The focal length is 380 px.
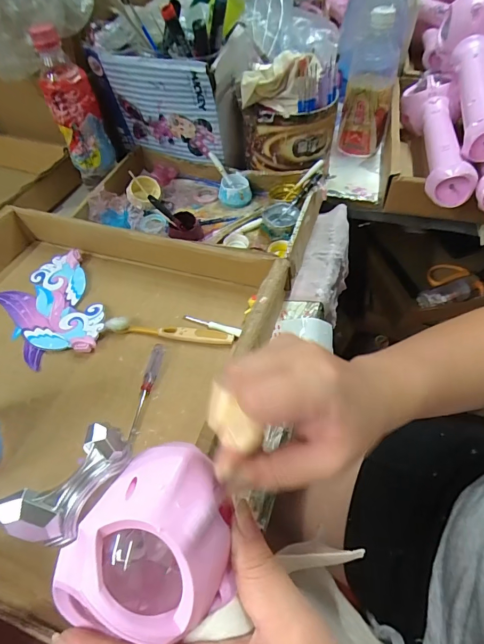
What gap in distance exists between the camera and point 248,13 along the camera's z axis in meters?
0.596

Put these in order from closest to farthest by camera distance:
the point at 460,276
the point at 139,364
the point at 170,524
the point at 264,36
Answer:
the point at 170,524
the point at 139,364
the point at 264,36
the point at 460,276

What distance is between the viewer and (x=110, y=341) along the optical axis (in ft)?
1.331

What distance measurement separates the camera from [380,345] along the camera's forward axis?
2.883ft

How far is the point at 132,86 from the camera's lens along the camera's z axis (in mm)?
486

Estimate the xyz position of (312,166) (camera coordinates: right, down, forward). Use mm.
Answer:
(96, -210, 512)

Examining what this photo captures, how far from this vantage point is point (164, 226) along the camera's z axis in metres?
0.506

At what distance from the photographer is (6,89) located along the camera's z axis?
0.508 metres

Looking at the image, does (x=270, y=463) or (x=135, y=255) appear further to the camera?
(x=135, y=255)

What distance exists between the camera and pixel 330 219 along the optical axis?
1.699ft

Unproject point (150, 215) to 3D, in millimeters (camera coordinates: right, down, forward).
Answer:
(-127, -148, 525)

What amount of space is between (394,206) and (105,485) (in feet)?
1.568

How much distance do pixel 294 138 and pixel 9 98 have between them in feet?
1.307

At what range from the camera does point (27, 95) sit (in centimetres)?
51.5

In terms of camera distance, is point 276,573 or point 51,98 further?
point 51,98

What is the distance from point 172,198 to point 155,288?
0.166 m

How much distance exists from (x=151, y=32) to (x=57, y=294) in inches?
13.92

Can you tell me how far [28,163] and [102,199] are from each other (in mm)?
206

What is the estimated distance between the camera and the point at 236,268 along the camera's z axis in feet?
1.405

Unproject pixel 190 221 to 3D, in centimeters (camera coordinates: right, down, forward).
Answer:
(-6.7, -13.3, 49.6)

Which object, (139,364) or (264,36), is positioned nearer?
(139,364)

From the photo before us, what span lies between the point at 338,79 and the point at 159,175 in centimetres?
34.5

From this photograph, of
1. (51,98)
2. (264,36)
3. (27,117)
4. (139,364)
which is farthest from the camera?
(264,36)
